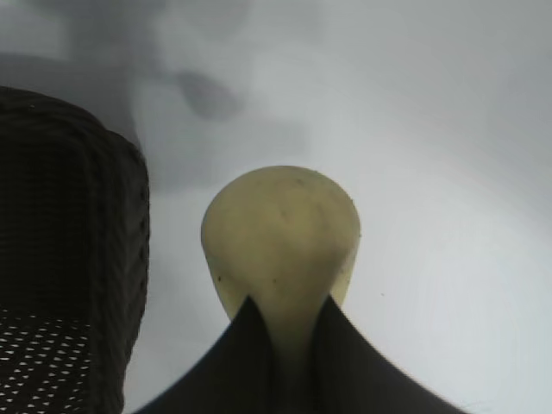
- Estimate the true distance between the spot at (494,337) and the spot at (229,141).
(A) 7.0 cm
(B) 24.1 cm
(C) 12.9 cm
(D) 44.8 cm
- (B) 24.1 cm
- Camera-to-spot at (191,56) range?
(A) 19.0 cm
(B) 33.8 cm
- (B) 33.8 cm
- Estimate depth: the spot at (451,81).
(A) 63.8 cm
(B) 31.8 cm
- (B) 31.8 cm
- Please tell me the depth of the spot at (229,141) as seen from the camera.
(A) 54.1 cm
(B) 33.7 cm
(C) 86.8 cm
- (B) 33.7 cm
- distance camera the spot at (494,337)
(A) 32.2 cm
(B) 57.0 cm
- (A) 32.2 cm
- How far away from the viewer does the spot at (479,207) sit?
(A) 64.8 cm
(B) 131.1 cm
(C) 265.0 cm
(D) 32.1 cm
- (D) 32.1 cm
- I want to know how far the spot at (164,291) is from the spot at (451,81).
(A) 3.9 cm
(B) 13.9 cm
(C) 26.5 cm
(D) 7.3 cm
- (C) 26.5 cm
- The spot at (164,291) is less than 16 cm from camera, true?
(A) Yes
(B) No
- (B) No
